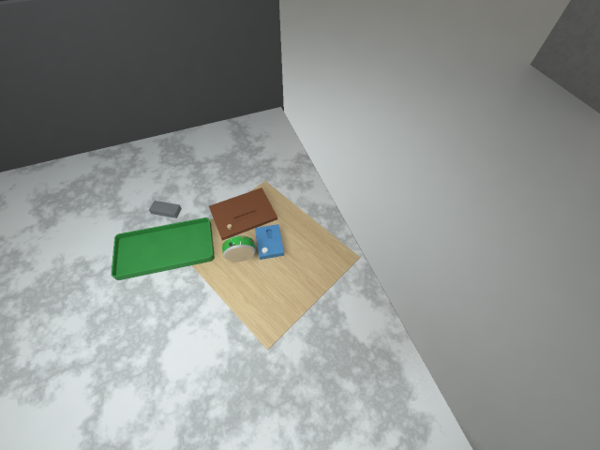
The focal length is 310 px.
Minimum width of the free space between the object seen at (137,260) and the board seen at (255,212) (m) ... 0.01
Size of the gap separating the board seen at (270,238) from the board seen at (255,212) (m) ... 0.01
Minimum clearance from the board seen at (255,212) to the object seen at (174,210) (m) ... 0.08
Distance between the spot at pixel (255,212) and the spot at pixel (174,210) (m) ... 0.24
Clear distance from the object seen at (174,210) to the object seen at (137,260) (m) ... 0.03
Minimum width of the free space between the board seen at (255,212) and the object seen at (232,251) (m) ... 0.05
